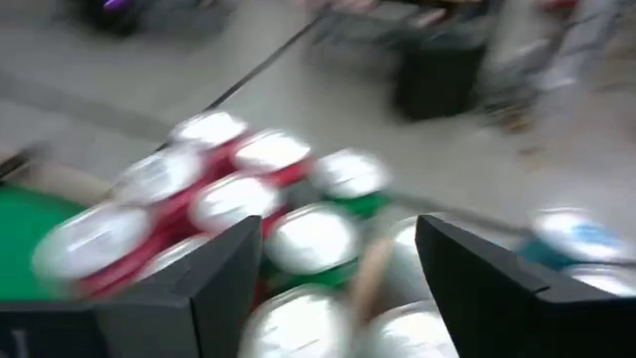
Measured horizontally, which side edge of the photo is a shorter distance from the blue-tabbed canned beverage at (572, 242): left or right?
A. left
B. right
B
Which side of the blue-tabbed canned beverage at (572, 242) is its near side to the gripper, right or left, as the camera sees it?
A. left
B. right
A
